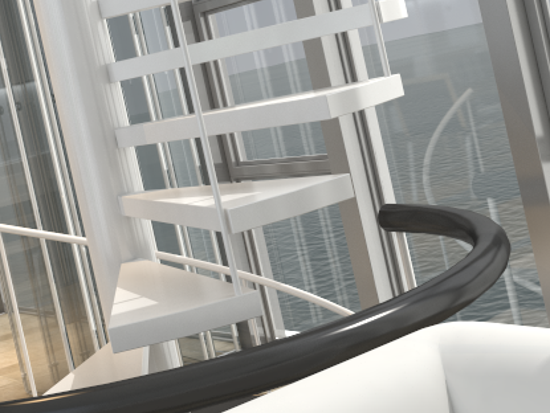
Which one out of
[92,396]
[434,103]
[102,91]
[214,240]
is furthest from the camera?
[214,240]

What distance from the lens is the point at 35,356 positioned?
5.29m

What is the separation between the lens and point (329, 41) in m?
4.58

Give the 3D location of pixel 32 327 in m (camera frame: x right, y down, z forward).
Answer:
(-1.08, 0.54, 5.22)

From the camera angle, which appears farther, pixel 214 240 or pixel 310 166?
pixel 214 240

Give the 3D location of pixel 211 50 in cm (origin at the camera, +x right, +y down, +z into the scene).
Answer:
(-18, -45, 337)

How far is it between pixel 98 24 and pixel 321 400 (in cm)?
172

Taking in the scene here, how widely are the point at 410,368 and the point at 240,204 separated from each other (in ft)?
2.10

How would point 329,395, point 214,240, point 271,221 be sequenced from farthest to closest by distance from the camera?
1. point 214,240
2. point 271,221
3. point 329,395

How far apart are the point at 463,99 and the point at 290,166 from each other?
3.32 ft

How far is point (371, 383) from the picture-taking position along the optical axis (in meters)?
2.26

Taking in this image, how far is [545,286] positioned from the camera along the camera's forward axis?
404 centimetres

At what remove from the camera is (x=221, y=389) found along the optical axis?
260cm

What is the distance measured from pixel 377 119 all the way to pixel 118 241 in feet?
4.67

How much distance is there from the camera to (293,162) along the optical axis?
16.6ft

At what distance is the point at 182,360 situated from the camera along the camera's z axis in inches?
208

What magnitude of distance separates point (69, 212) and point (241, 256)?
886 mm

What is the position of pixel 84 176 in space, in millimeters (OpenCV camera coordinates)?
(-578, -88, 3548)

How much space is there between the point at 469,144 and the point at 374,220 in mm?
585

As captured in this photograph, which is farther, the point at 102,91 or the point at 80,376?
the point at 102,91

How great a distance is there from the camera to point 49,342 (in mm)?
5077

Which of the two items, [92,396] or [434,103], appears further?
[434,103]

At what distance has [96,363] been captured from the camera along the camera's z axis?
3.24m
